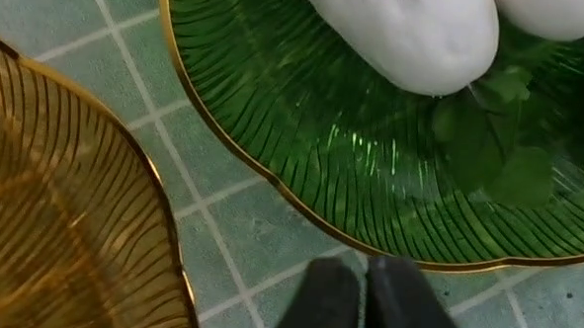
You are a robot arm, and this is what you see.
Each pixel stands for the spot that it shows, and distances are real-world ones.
Straight-line distance, point (x=434, y=275) to point (x=545, y=91): 0.088 meters.
Point (x=321, y=210) is at a depth of 0.325 meters.
Point (x=24, y=260) sits 0.351 meters from the camera.
Seen from the camera, point (x=434, y=275) lies at a depth of 0.353 meters.
Relative to the camera, point (x=238, y=64) sits at a depth of 0.348 meters.
From the viewpoint of this photo, point (x=545, y=91) is 0.361 meters away.
